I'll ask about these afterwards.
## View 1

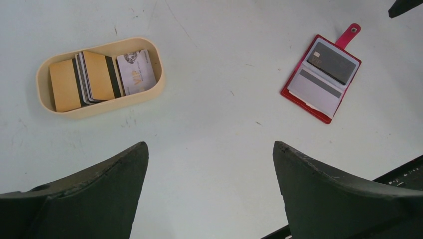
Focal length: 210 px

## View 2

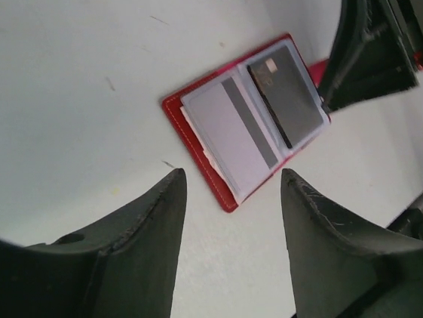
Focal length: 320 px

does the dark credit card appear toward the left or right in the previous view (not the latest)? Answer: Right.
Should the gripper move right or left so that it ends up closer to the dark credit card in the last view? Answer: Right.
